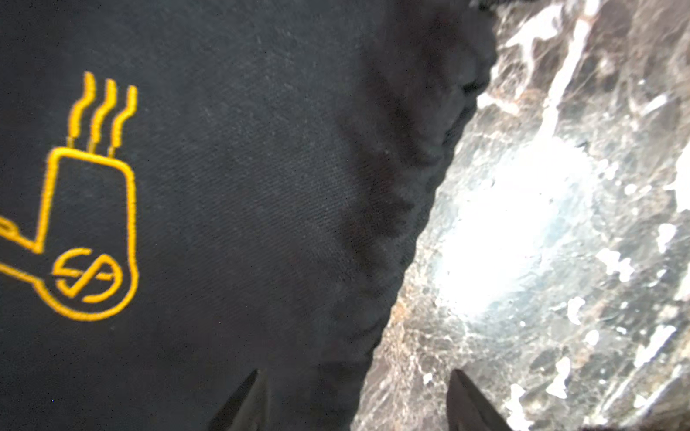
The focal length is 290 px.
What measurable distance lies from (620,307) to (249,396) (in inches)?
6.16

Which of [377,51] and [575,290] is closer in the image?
[377,51]

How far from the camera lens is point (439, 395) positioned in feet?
0.42

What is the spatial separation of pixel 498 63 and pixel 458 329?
0.316 feet

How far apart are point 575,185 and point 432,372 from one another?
9.2 centimetres

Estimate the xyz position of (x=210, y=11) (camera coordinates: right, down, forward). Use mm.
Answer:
(-36, -51, 80)

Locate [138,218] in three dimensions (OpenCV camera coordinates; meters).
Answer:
(-0.062, 0.001, 0.090)

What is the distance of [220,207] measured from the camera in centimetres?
9.1

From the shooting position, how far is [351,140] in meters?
0.09

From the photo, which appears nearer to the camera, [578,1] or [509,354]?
[578,1]

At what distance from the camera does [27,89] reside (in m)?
0.08

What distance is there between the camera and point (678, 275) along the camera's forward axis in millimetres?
125

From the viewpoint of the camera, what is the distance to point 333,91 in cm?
8.8

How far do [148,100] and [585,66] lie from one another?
14.2 cm

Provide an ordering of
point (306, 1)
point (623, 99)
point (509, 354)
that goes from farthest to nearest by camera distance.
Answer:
1. point (509, 354)
2. point (623, 99)
3. point (306, 1)

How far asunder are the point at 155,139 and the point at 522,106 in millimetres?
119

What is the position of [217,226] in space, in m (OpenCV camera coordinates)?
(-0.039, 0.003, 0.093)

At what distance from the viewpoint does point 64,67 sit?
80 mm

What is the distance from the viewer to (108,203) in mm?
89

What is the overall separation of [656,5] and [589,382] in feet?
0.48

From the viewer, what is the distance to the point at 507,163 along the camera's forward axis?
0.348 feet

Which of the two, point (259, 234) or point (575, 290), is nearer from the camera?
point (259, 234)

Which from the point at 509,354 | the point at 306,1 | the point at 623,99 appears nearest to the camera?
the point at 306,1
